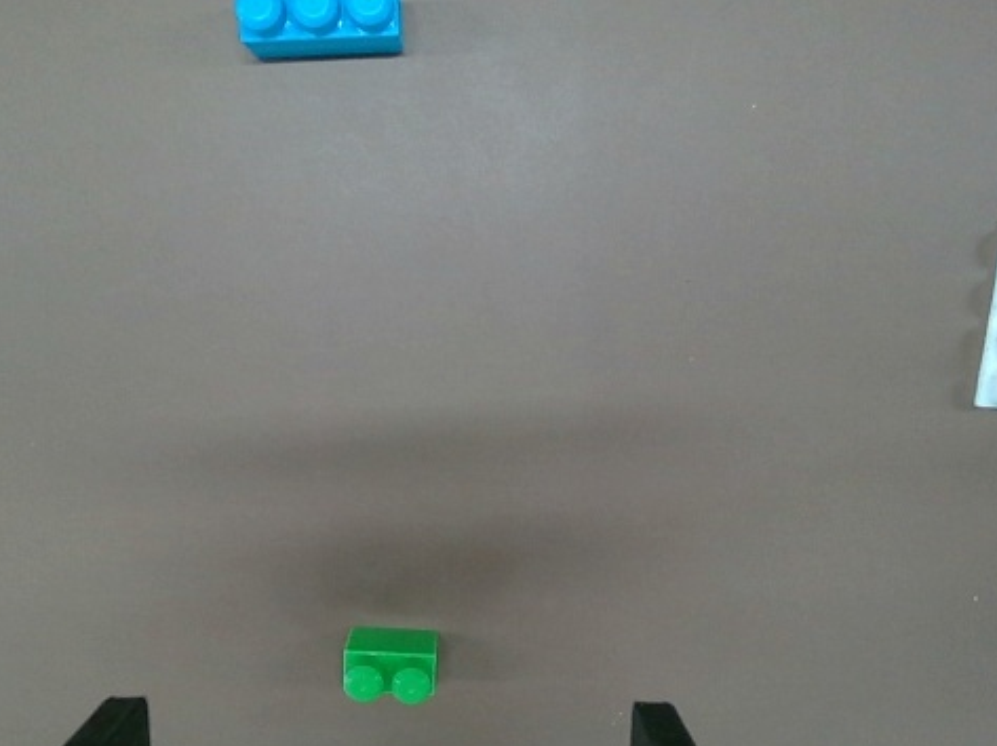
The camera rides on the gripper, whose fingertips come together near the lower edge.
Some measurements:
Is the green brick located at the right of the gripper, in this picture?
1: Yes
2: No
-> 2
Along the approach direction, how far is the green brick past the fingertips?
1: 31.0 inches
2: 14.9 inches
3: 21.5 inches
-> 2
